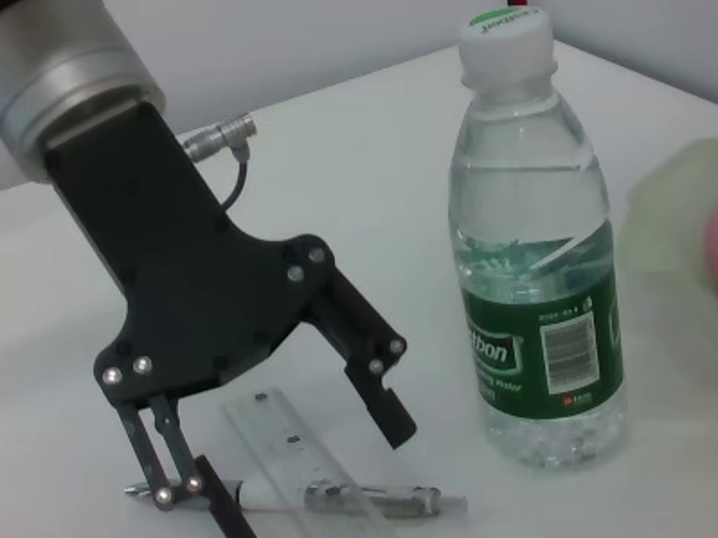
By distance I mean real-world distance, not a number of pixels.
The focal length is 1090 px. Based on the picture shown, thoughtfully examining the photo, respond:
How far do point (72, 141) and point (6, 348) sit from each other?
29.7cm

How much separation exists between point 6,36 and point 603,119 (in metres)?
0.473

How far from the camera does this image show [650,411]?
0.459 m

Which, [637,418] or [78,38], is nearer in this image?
[78,38]

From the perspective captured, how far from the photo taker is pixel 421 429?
1.575 feet

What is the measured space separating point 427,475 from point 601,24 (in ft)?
1.673

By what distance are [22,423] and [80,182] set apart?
0.233 metres

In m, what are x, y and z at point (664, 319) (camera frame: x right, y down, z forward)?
(0.146, 0.024, 0.516)

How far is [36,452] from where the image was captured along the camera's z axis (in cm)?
52.4

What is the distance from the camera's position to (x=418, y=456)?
46.4 centimetres

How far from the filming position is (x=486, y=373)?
42.3cm

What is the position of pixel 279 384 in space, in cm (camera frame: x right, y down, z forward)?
(-3.9, 5.7, 53.5)

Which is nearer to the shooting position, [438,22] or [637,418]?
[637,418]

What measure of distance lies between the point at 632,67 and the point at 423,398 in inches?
16.81

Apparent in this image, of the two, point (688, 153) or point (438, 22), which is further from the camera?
point (438, 22)

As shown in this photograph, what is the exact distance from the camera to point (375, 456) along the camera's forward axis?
47.0cm

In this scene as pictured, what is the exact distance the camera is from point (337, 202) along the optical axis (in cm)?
70.6

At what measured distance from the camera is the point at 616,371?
420 millimetres

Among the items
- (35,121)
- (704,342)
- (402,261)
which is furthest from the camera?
(402,261)

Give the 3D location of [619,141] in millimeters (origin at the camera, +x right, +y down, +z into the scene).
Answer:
(168, -82, 704)

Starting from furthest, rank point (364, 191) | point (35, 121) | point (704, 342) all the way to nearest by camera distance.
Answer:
point (364, 191) > point (704, 342) > point (35, 121)

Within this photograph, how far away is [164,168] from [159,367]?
0.214 ft

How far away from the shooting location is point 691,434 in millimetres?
441
